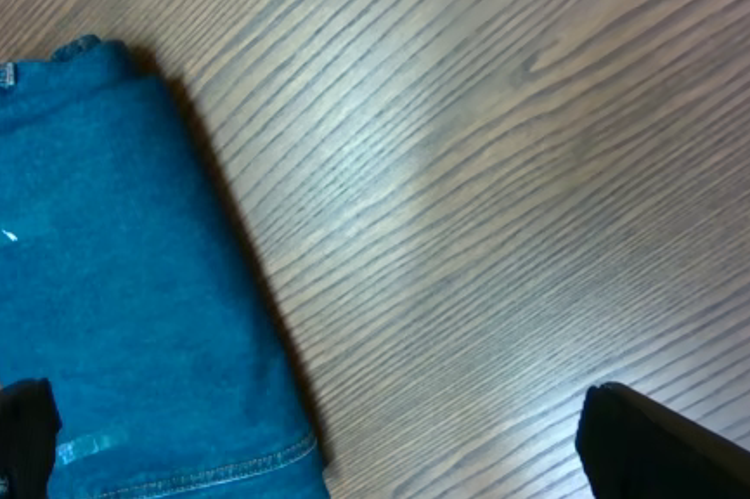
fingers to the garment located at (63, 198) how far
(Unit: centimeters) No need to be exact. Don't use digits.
twenty-six centimetres
